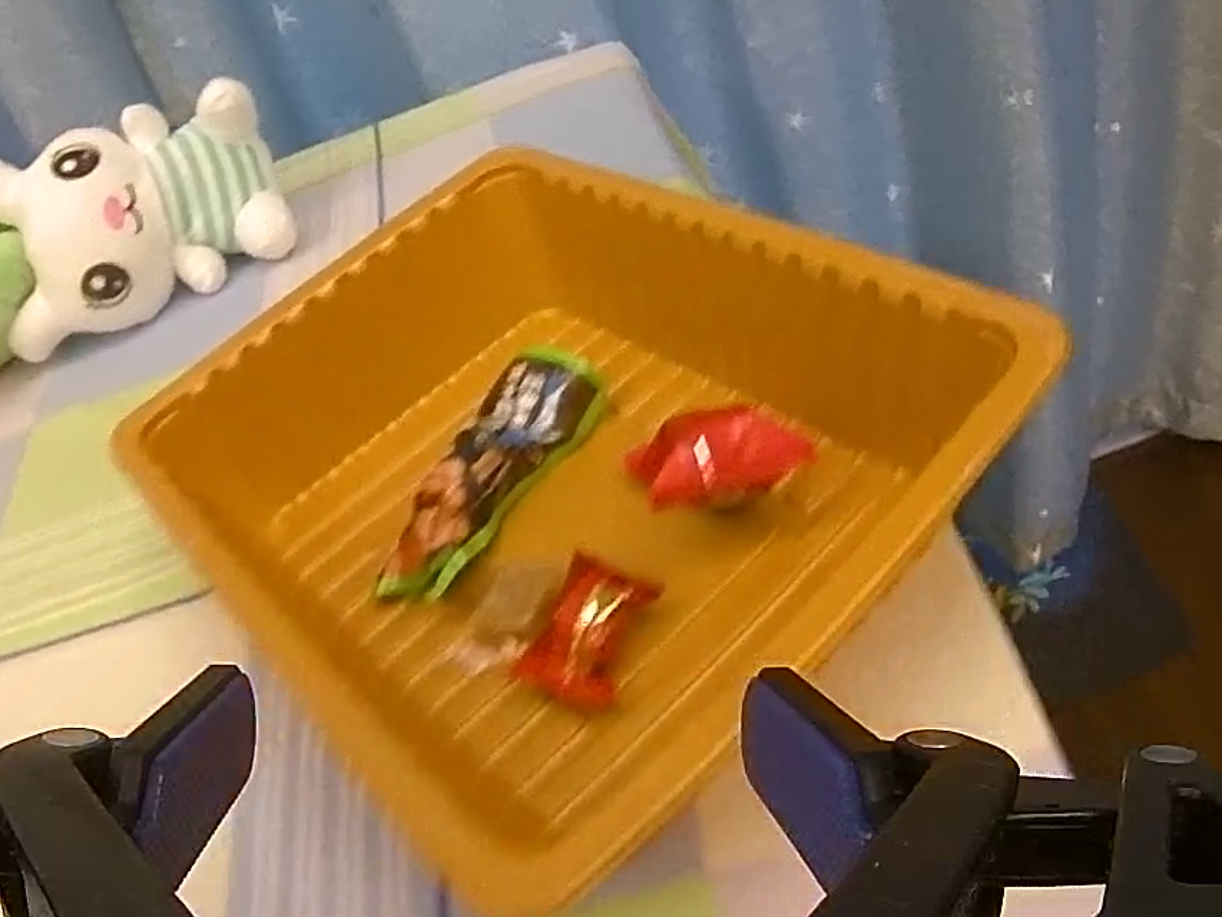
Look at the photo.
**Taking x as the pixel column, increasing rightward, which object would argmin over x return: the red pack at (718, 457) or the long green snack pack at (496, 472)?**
the long green snack pack

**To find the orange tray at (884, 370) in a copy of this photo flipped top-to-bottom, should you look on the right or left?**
right

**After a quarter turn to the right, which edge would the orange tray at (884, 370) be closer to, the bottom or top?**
bottom

